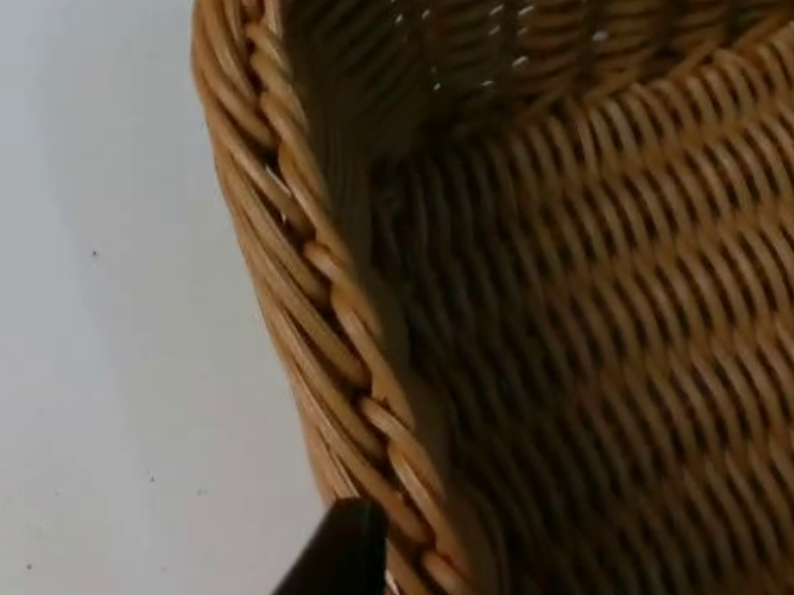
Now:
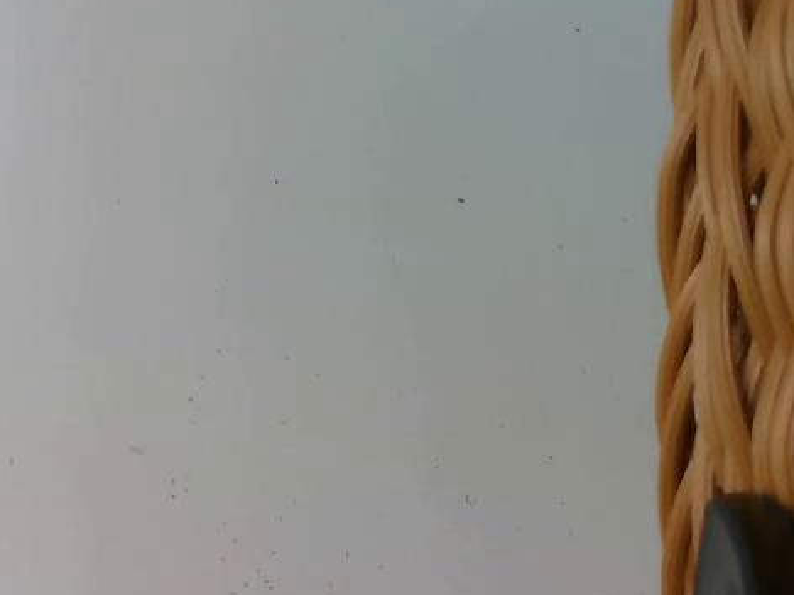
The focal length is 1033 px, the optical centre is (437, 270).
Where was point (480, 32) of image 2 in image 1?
hidden
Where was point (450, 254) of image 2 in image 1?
hidden
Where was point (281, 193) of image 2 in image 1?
[105, 270]
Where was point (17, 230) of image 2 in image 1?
out of view
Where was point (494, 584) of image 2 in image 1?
out of view
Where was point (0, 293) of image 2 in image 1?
out of view
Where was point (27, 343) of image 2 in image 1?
out of view
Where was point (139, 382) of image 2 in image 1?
out of view
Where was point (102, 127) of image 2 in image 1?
out of view
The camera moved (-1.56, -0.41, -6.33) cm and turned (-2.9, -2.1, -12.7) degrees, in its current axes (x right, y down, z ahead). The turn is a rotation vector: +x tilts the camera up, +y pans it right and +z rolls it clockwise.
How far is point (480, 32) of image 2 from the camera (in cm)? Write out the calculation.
Same point in image 1: hidden, so can't triangulate
Depth ≈ 29.9 cm
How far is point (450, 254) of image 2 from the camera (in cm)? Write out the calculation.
Same point in image 1: hidden, so can't triangulate
Depth ≈ 28.5 cm
